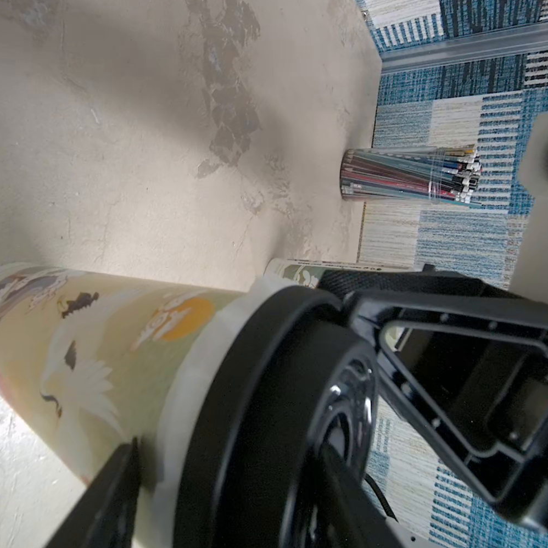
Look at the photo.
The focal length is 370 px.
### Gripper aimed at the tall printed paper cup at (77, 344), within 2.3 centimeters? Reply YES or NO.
NO

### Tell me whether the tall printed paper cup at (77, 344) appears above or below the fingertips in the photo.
above

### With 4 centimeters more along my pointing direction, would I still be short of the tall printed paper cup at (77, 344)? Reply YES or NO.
NO

